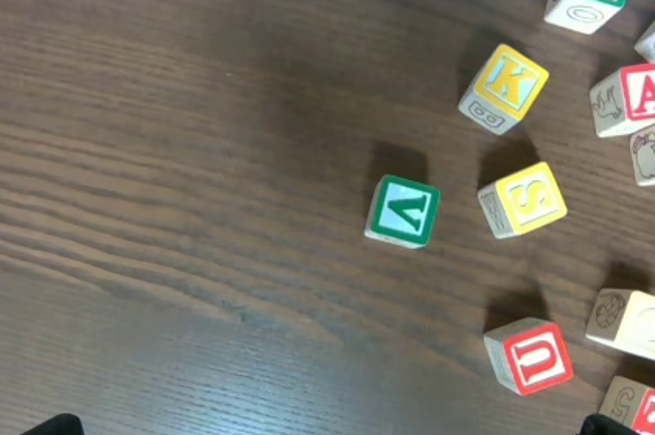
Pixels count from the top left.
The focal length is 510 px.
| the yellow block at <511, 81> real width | 30 millimeters |
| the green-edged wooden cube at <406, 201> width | 32 millimeters |
